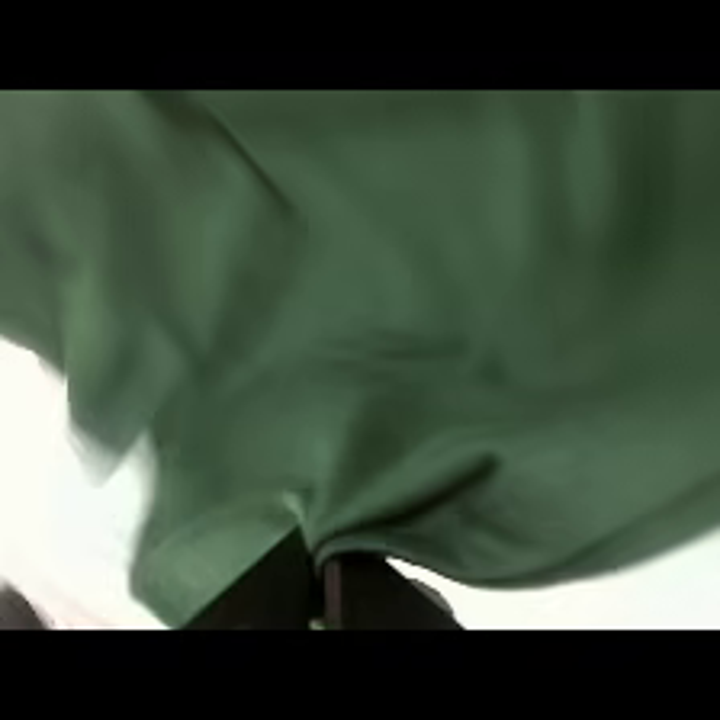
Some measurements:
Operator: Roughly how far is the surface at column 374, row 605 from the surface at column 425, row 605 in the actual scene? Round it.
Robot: Roughly 0.01 meters.
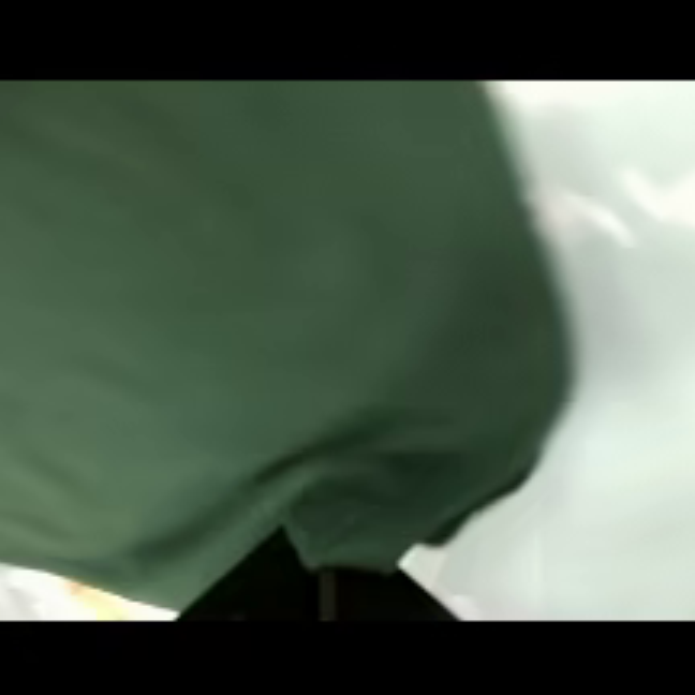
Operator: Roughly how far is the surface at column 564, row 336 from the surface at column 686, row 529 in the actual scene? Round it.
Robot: Roughly 0.05 meters.
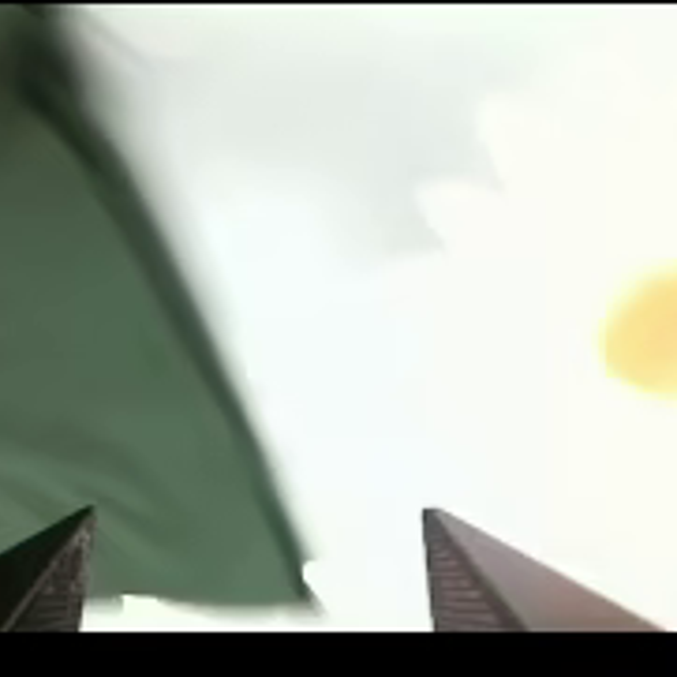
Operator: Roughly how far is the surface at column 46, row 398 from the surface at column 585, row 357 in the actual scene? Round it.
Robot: Roughly 0.18 meters.
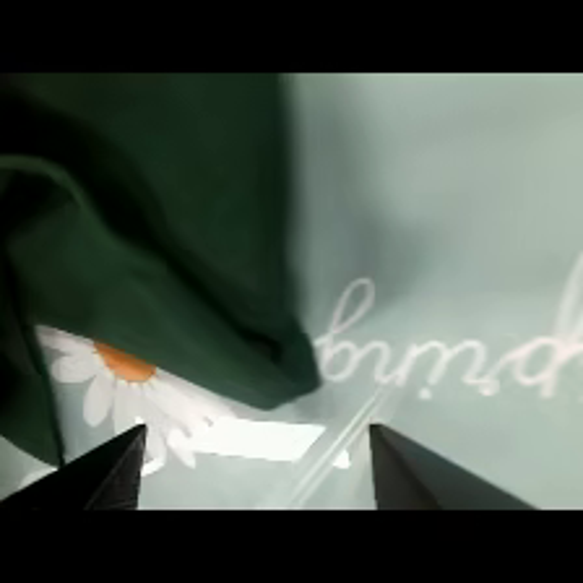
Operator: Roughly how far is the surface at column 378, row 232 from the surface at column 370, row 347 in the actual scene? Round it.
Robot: Roughly 0.04 meters.
